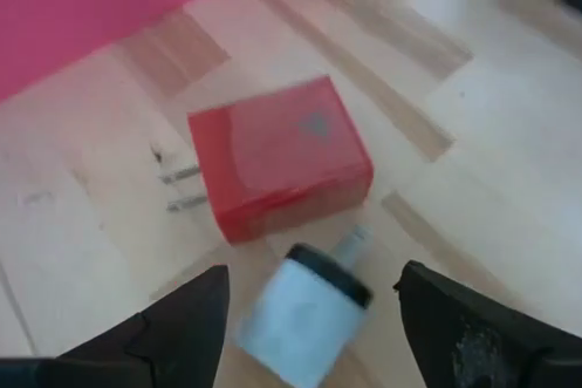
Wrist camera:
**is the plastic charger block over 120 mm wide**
no

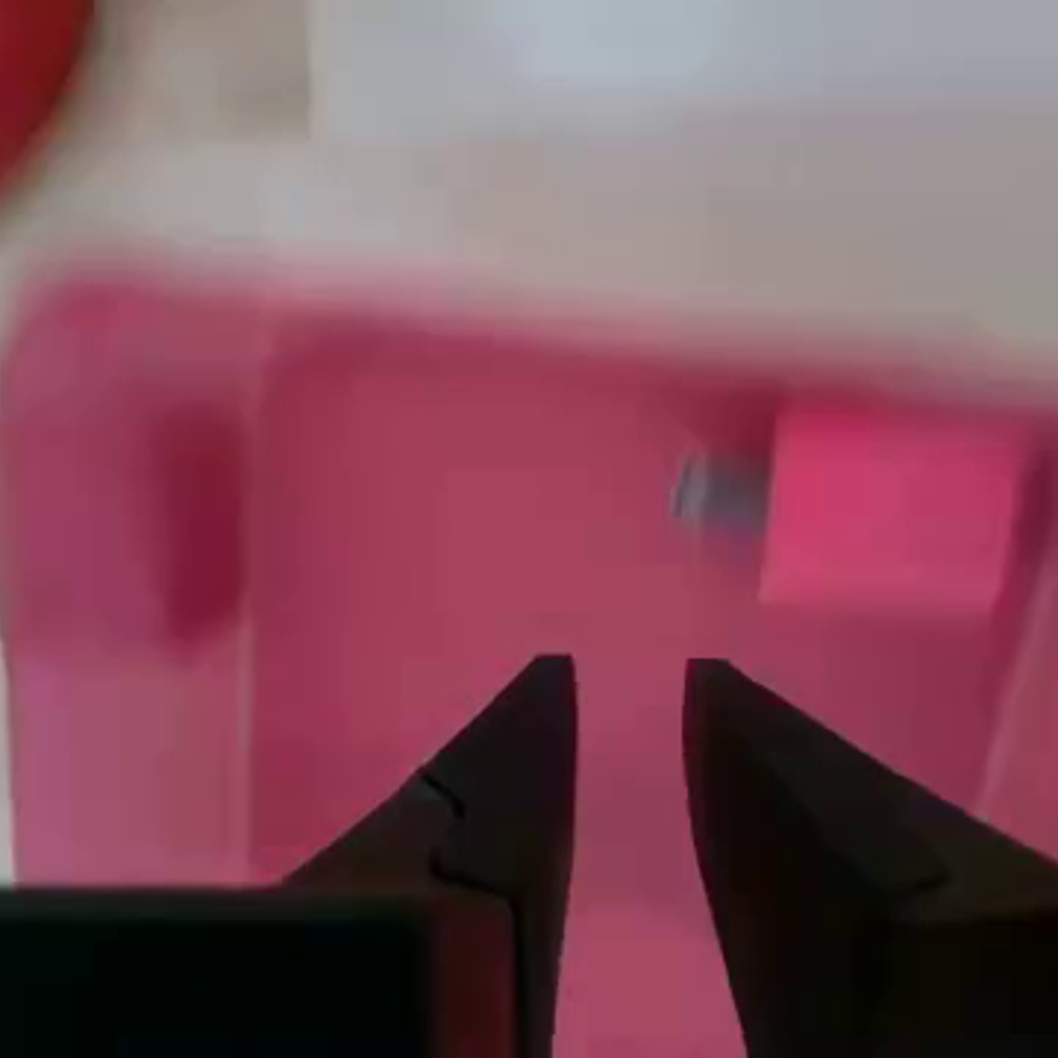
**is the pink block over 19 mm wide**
yes

